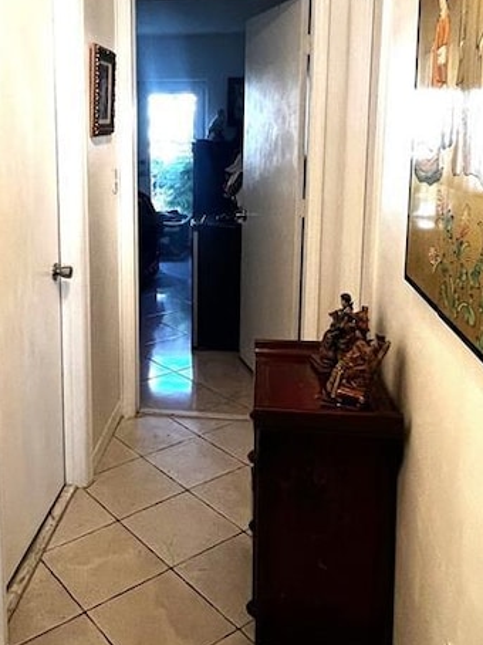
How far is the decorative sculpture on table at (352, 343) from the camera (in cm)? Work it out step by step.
Edges: (364, 306), (337, 406)
Physical span ≈ 25.8 cm
Apparent span = sqrt((364 - 337)^2 + (406 - 306)^2) = 104 px
Focal length ≈ 640 px
Depth = focal length * physical span / apparent span = 640 * 25.8 / 104 = 158.8 cm
